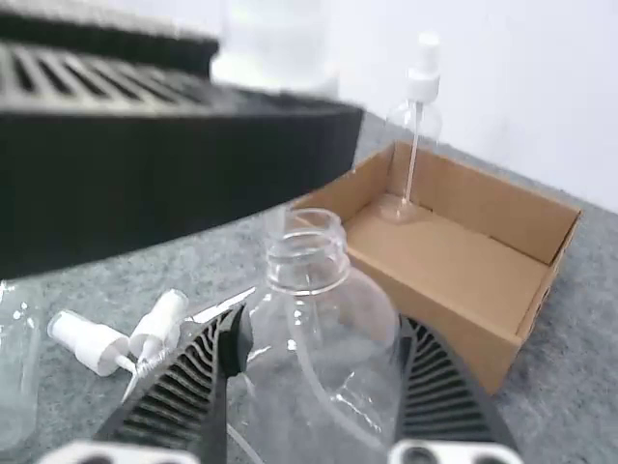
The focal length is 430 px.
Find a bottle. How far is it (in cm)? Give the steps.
Position in the image: (340, 309)
Edges: (253, 336), (398, 336)
Span in pixels = 398 − 253 = 145 px
Actual span ≈ 3.9 cm
Distance from the camera = focal length × actual span / span in pixels = 430 × 3.9 / 145 = 11.6 cm
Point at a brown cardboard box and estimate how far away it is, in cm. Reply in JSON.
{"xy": [470, 270], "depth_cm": 33.1}
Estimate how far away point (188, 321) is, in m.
0.268
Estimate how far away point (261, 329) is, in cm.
11.8
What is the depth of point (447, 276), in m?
0.323
